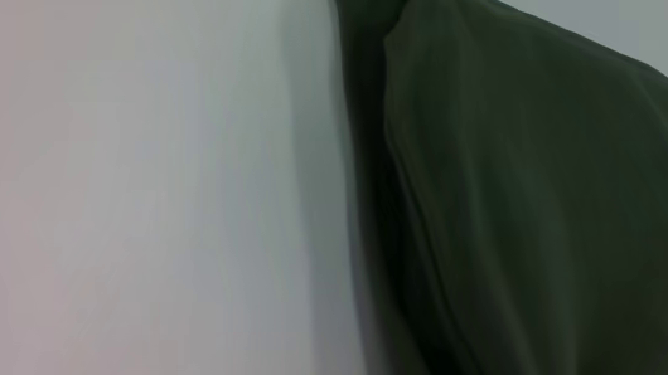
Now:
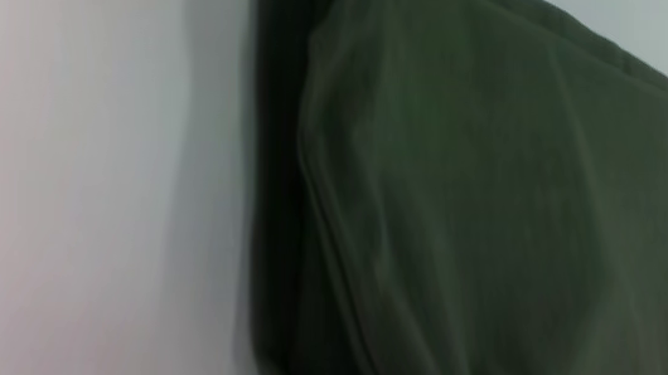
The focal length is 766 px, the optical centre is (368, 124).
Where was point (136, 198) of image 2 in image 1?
out of view
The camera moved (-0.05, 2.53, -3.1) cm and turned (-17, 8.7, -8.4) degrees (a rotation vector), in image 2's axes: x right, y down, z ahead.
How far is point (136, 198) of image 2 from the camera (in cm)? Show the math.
Same point in image 1: out of view, so can't triangulate
Depth by eye ≈ 20.5 cm
